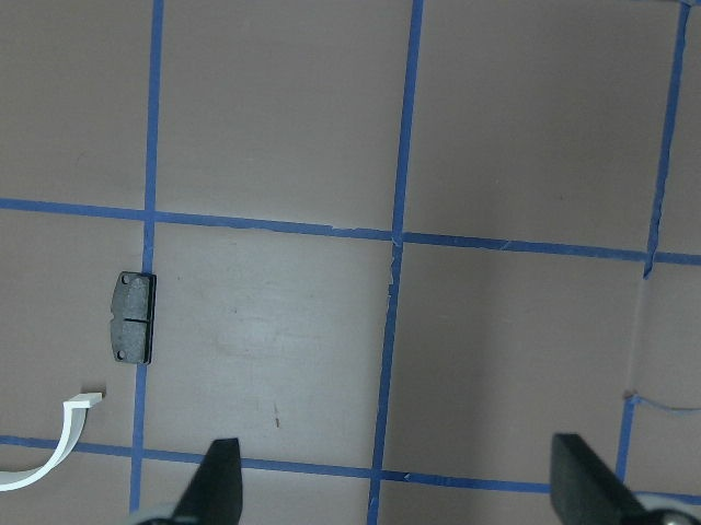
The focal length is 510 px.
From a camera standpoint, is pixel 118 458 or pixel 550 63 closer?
pixel 550 63

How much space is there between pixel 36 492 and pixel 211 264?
0.298m

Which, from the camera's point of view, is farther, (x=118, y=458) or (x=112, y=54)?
(x=118, y=458)

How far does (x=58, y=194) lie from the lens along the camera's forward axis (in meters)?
0.487

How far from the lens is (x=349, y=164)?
0.480 m

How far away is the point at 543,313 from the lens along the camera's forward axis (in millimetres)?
490

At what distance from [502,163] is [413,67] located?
12.2cm

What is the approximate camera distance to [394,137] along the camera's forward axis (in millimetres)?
477

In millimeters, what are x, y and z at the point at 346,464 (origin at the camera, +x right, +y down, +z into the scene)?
(-7, 199, 505)

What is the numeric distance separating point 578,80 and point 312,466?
450mm

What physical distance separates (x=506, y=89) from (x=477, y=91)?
1.08 inches

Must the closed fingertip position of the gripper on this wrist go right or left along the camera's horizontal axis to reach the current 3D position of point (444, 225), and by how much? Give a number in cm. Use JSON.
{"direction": "right", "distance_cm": 7.4}

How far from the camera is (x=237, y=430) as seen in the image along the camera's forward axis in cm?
50.4

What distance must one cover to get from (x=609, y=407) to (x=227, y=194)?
425 millimetres

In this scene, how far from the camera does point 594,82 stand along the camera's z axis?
47.0 cm

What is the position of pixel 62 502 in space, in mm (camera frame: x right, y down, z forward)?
(-295, 242, 513)

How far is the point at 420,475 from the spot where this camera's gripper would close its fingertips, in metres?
0.381

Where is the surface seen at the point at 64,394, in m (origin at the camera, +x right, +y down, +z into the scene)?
(-0.287, 0.129, 0.503)

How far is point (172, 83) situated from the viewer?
1.562 ft

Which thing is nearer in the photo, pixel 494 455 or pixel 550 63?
pixel 550 63

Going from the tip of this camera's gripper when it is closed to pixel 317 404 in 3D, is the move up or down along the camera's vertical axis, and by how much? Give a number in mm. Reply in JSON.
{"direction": "down", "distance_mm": 80}

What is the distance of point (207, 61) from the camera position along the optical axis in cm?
47.4

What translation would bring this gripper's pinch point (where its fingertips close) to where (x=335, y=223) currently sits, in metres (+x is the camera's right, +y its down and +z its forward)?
(-0.029, -0.097, 0.325)

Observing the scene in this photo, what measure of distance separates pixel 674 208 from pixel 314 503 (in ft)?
1.482

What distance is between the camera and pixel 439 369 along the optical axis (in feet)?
1.626
